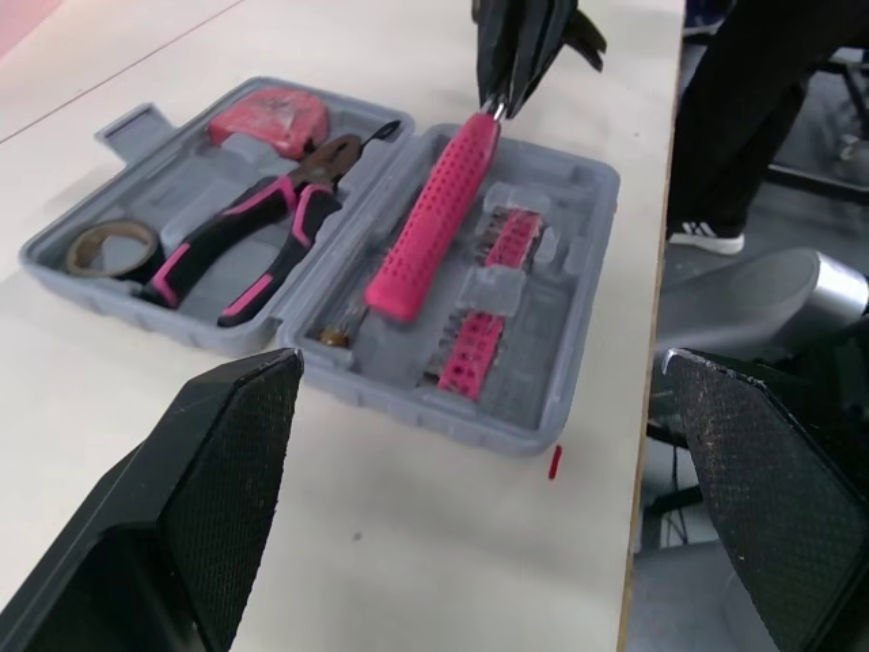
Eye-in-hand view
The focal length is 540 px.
**Question:** Tell me the distance from the viewpoint to the tape roll. Answer in centimeters. A rough figure will do.
**Answer:** 25 cm

**Question:** Tell me the distance from the viewpoint to the pliers seen at (523,34). Answer in centimeters. A rough figure will do.
**Answer:** 24 cm

**Question:** Tell me the distance from the viewpoint to the tool case. Answer in centimeters. A rough figure will do.
**Answer:** 29 cm

**Question:** Give the 3D distance separating the tool case seen at (179,177) and the tape roll seen at (86,247). Answer in centimeters. A rough figure will do.
**Answer:** 7 cm

